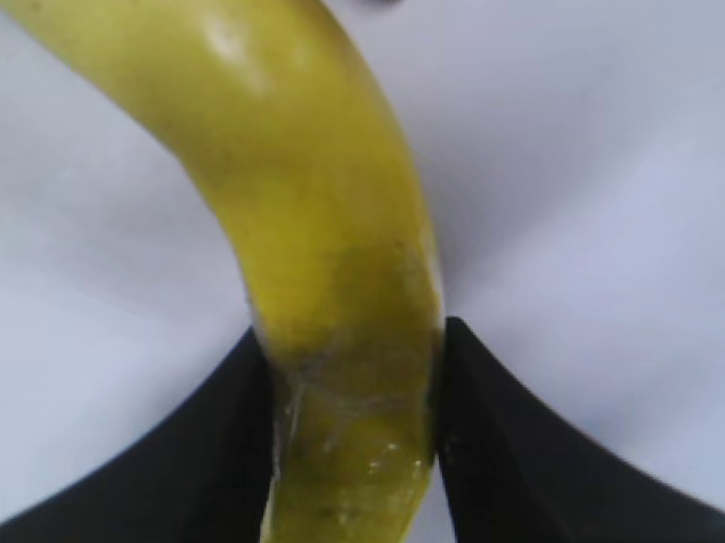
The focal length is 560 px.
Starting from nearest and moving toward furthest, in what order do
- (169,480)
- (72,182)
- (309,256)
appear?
(169,480) < (309,256) < (72,182)

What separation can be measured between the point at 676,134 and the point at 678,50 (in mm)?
17

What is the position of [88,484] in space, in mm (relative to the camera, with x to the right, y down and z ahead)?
(-32, 25, 67)

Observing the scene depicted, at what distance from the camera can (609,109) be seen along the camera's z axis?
4.39 inches

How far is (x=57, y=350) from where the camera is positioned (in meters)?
0.138

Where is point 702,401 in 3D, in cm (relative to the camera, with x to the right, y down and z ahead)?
(8.6, 3.3, 14.3)

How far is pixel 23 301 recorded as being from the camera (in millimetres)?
132

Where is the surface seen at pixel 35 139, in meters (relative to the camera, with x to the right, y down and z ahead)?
(-0.067, -0.027, 0.115)

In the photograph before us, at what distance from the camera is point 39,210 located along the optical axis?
0.122 metres

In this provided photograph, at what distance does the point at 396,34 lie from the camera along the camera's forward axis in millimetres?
105

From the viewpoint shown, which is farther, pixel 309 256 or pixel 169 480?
pixel 309 256

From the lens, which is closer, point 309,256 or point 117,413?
point 309,256

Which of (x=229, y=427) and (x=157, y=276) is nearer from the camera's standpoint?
(x=229, y=427)

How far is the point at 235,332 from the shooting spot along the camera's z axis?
0.136m

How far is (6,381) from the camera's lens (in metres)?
0.142

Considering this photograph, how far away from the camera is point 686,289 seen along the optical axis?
0.130 metres

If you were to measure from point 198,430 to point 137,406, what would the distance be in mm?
75

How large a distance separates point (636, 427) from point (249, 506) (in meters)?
0.104

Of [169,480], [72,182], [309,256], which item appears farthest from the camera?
[72,182]

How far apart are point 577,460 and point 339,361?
0.135 ft

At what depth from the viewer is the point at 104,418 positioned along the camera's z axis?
0.481 feet

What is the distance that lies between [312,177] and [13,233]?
0.081 meters

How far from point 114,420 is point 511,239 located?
0.359ft
